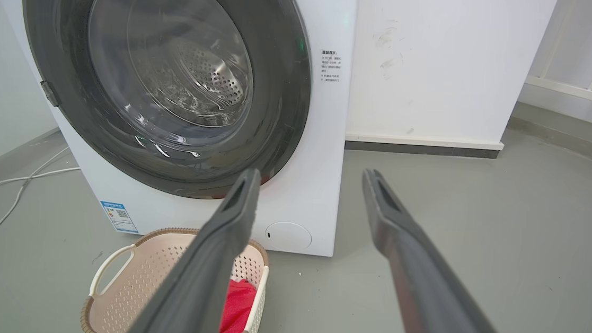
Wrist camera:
[request] Guess how far the perforated steel drum @ (208, 73) is from the lens. (in cm)
[reply] Depth: 49.4cm.
[request] Check which of pixel (187, 155) and pixel (500, 113) is farther from the camera.
[reply] My answer is pixel (500, 113).
[request] At what distance from the camera does pixel (590, 122) appear? (in cm)
[reply] Approximately 121.0cm.
